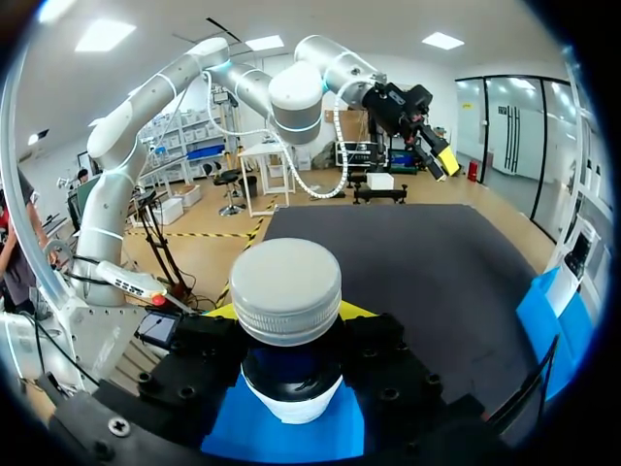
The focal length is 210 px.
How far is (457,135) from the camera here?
333.8cm

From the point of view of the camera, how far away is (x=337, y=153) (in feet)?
11.222

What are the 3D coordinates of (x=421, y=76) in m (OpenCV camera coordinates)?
(2.579, -3.187, 2.851)

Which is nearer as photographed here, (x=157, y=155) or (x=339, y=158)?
(x=157, y=155)

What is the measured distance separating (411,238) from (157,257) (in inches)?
55.93

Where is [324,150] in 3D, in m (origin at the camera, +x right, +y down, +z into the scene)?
(0.494, -1.486, 3.792)

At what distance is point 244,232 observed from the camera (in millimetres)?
1935

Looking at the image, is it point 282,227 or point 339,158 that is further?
point 339,158

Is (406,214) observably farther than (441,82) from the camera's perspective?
No

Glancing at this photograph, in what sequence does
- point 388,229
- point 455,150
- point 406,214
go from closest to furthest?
1. point 388,229
2. point 406,214
3. point 455,150

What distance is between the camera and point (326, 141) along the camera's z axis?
3785mm

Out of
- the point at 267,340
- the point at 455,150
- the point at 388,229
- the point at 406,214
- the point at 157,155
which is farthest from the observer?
the point at 455,150

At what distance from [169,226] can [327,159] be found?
2936 millimetres

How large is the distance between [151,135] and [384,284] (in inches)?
203.46

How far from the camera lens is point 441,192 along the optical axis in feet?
8.262

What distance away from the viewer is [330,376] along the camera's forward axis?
0.263 ft

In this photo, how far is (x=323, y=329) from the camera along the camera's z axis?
7.1 cm

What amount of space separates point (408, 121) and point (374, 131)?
2.213m

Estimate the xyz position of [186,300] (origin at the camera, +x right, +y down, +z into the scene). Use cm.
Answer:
(-77.3, 50.4, 120.0)

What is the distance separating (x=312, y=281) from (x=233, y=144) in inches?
168.41

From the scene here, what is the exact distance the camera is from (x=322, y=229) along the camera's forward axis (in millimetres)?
479

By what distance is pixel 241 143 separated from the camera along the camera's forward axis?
387.3 cm

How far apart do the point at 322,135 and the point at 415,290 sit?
3956 millimetres
